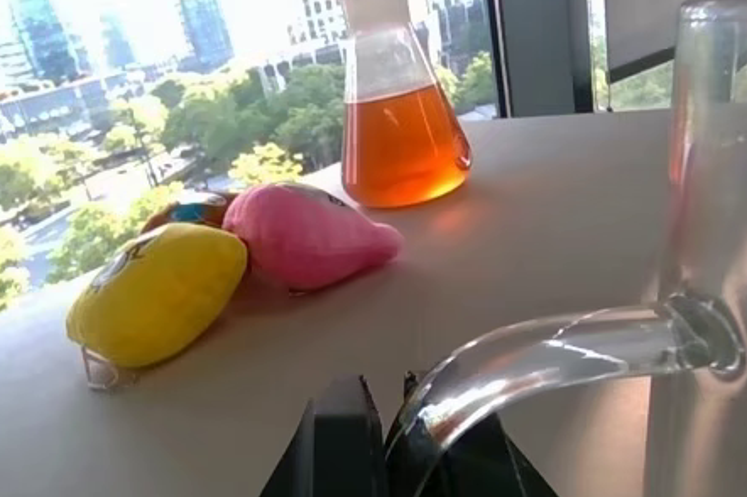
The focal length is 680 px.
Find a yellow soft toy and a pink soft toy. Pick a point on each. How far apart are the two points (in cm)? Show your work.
Yellow soft toy: pixel (171, 279), depth: about 32.9 cm
Pink soft toy: pixel (306, 237), depth: about 35.4 cm
Difference across the image: about 6.9 cm
Depth difference = 35.4 - 32.9 = 2.5 cm
Total distance = sqrt(difference across the image^2 + depth difference^2) = sqrt(6.9^2 + 2.5^2) = 7.3 cm
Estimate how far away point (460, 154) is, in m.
0.465
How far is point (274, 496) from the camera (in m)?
0.073
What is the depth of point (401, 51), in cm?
43.6
